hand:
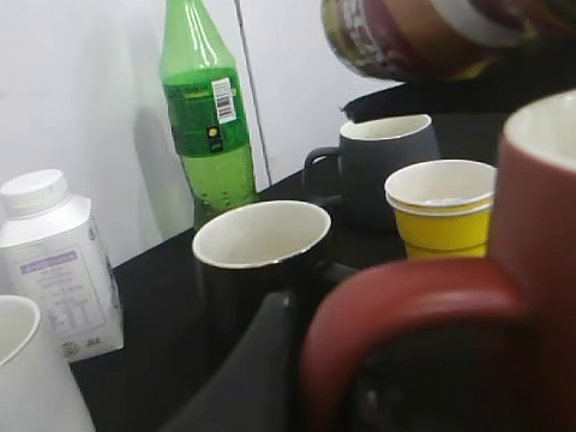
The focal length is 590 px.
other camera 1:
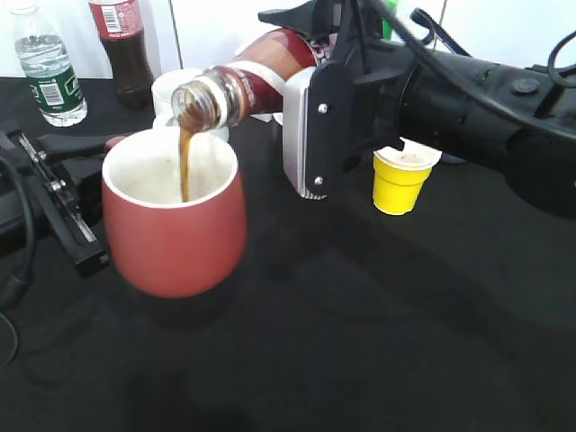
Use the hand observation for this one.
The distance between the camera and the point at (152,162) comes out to 20.9 inches.
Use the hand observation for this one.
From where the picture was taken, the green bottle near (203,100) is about 17.5 inches away.
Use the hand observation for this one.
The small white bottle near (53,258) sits 14.5 inches from the camera.
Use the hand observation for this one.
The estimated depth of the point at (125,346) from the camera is 15.8 inches.
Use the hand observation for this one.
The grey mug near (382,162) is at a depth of 18.2 inches.
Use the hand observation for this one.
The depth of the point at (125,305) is 17.8 inches.
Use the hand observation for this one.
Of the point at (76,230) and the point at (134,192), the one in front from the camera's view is the point at (76,230).
